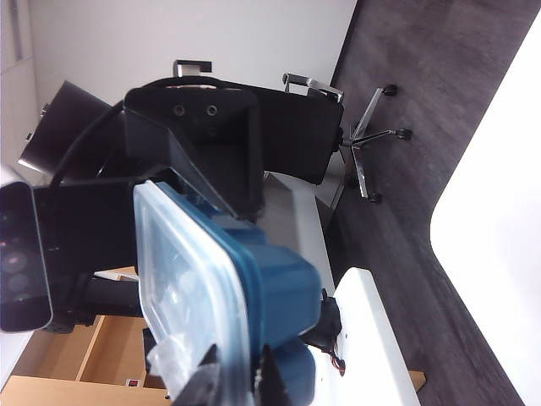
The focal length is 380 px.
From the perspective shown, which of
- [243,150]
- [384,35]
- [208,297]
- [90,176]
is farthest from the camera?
[384,35]

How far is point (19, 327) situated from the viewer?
17.5cm

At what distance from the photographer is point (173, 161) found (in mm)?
161

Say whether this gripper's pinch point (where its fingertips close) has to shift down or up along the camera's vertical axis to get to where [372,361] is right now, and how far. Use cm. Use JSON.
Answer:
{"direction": "down", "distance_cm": 13.5}

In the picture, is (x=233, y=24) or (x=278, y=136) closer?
(x=278, y=136)

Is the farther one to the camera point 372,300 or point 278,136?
point 278,136

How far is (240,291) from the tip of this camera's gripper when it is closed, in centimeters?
1.6

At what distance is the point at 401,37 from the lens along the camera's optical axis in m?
2.337

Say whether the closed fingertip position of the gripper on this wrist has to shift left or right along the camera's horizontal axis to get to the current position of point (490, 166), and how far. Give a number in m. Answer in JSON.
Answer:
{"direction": "right", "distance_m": 0.237}

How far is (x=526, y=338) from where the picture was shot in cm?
32.6

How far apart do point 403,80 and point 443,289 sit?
124.3 cm

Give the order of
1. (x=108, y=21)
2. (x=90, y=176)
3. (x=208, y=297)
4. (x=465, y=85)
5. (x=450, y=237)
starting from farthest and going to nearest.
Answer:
(x=108, y=21) > (x=465, y=85) > (x=450, y=237) > (x=90, y=176) > (x=208, y=297)

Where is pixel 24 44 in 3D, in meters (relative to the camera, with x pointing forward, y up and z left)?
(3.126, 1.280, 2.037)

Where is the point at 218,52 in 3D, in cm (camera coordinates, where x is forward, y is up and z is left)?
(326.9, 126.2, 48.2)

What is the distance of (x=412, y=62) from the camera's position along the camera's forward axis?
6.947ft

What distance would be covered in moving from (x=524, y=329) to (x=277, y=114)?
1.820m

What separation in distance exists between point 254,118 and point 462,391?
143.0 centimetres

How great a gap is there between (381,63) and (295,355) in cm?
270.5

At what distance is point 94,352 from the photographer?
9.405 ft

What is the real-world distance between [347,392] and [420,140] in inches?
64.01

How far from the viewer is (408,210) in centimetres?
184.8

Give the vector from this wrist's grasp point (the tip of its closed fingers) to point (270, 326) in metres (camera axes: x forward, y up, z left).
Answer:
(0.019, 0.000, -0.007)

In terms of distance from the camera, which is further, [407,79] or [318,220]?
[318,220]

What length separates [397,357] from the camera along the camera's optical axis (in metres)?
0.397

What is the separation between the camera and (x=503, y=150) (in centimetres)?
39.4

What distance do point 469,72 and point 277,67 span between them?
2082 mm

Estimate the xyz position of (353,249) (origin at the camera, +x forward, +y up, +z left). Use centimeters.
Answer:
(240.5, -29.6, -49.1)
